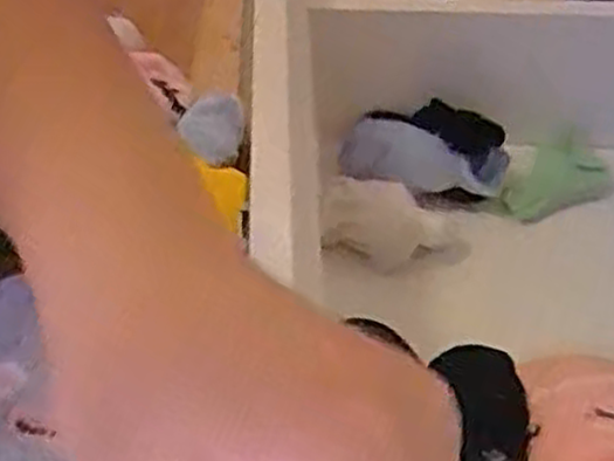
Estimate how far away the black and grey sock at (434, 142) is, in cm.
63.6
